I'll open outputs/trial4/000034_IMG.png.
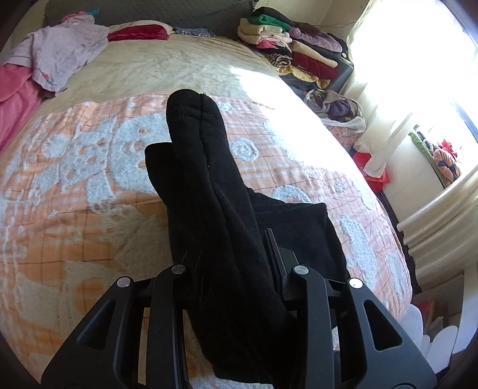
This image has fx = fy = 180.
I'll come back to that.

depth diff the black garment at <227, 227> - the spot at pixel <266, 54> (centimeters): -104.9
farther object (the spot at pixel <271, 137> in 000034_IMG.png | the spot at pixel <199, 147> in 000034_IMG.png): spot at pixel <271, 137> in 000034_IMG.png
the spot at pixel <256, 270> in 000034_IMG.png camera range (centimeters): 7.9
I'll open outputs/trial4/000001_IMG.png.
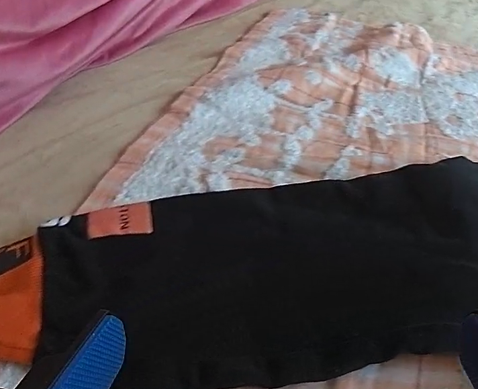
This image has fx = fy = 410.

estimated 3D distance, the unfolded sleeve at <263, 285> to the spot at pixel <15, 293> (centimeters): 14.2
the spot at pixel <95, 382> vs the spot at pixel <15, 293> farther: spot at pixel <15, 293>
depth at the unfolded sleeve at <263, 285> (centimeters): 22.2
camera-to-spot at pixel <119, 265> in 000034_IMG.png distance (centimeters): 17.7
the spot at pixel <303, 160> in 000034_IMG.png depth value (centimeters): 41.7
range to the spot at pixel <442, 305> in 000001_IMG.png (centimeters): 19.8
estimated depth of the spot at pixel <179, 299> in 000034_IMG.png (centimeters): 6.3
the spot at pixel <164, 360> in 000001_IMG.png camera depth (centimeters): 19.1
